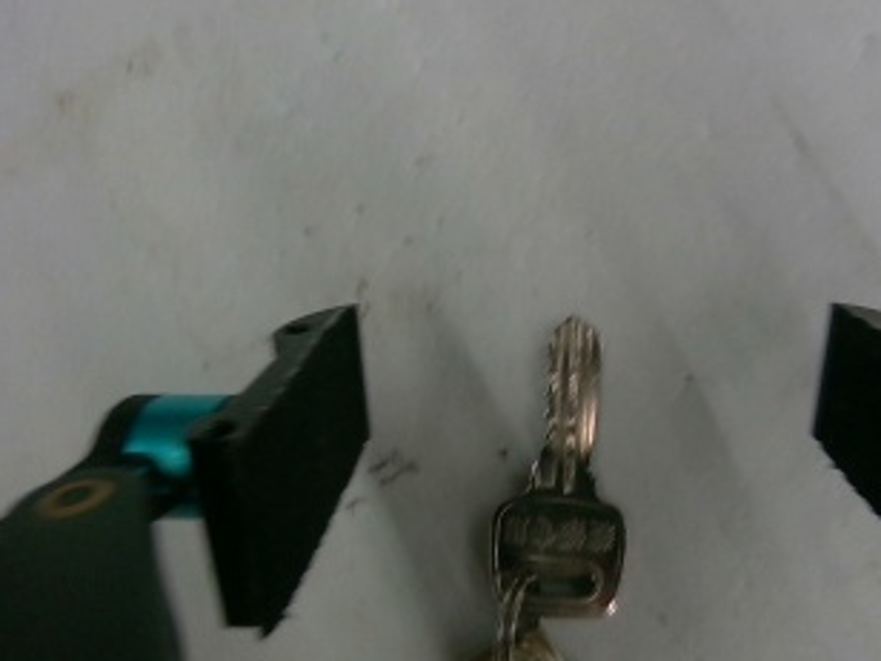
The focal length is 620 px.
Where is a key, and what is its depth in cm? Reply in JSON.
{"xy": [559, 527], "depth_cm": 11.1}
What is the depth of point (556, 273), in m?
0.121
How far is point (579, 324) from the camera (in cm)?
11.9
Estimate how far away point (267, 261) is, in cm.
12.3
